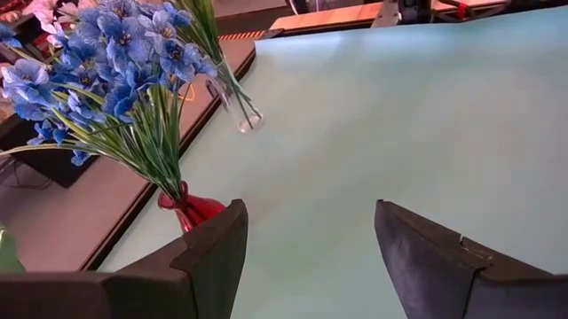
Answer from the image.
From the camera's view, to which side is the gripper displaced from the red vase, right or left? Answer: right
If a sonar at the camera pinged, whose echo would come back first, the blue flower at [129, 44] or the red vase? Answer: the blue flower
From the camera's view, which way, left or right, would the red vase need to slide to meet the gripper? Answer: right
